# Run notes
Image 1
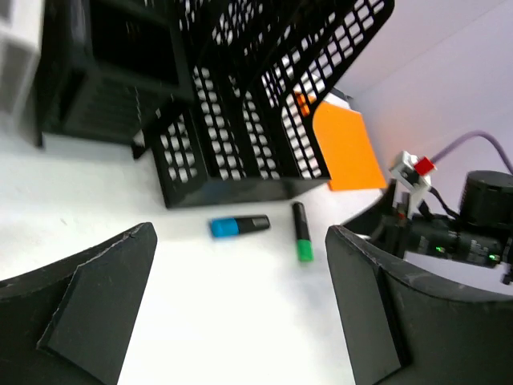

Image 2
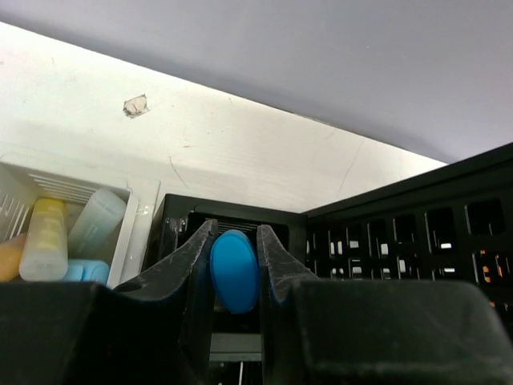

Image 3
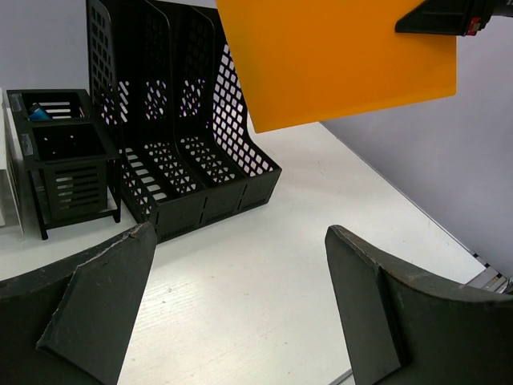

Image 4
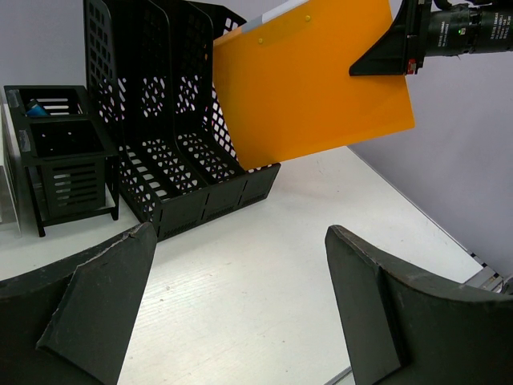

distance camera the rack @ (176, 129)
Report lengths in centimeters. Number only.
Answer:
69.5
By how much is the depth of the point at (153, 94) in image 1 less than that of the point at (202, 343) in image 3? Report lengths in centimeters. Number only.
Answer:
10.7
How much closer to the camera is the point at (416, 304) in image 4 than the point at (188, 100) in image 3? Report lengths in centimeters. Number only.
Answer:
58.9
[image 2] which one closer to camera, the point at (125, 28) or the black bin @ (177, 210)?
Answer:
black bin @ (177, 210)
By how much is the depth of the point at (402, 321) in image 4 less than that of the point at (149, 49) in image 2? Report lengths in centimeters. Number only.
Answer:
26.8
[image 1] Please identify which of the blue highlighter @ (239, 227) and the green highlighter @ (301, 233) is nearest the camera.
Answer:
blue highlighter
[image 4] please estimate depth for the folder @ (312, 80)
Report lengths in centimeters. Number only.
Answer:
50.0
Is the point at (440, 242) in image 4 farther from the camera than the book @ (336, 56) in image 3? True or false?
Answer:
True
